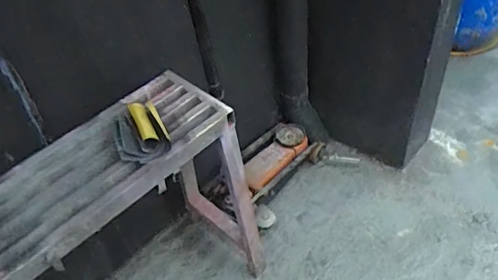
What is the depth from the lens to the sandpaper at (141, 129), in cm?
104.6
